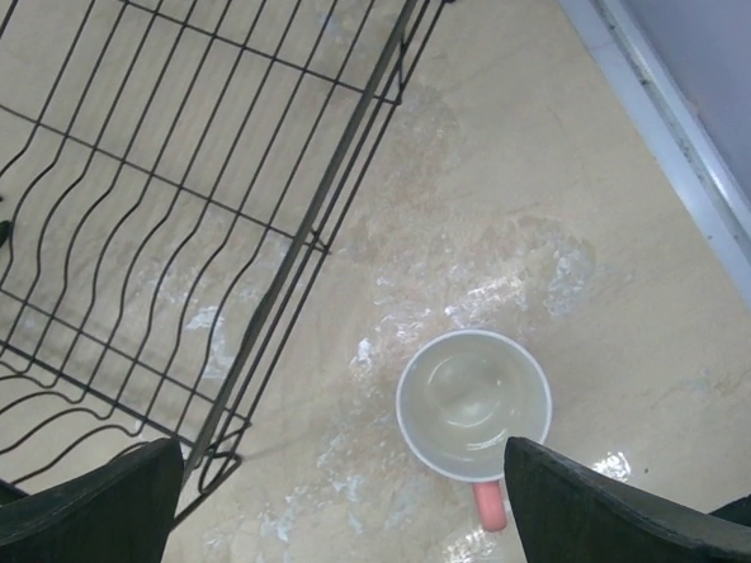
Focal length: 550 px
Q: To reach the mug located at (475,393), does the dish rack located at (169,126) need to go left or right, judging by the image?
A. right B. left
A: A
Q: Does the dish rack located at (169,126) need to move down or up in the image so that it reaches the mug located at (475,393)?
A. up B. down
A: B
